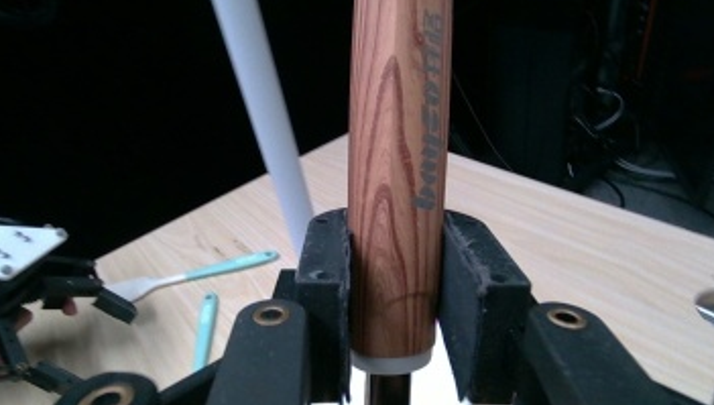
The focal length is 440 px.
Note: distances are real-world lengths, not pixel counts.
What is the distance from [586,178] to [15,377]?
1.705 meters

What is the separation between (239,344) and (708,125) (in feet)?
5.178

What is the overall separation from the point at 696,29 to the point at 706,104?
0.250 meters

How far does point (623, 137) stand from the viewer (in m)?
1.666

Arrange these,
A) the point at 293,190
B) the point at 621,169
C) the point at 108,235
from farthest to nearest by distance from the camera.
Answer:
the point at 621,169 → the point at 108,235 → the point at 293,190

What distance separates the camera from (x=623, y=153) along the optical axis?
173.1 centimetres

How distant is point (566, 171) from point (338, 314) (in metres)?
1.658

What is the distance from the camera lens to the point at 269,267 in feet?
1.572

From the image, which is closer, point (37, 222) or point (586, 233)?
point (586, 233)

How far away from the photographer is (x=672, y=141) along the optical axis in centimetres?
153.8

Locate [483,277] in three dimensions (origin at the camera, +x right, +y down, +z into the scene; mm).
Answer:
(21, 13, 75)

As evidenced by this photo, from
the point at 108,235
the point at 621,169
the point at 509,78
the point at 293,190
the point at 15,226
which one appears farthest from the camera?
the point at 621,169

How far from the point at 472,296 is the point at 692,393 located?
12.70 inches

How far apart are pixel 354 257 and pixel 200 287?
1.375 feet

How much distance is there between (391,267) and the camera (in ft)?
0.296

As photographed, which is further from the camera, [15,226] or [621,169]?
[621,169]

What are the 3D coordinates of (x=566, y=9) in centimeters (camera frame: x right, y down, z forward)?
(56.5, -52.1, 120.8)

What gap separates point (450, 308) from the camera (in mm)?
89

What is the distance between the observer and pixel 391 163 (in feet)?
0.291

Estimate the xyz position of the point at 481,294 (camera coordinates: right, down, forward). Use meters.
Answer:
(0.021, 0.015, 0.073)

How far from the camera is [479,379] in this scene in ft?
0.253

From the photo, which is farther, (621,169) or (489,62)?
(621,169)

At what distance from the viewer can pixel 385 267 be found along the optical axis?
0.090 meters
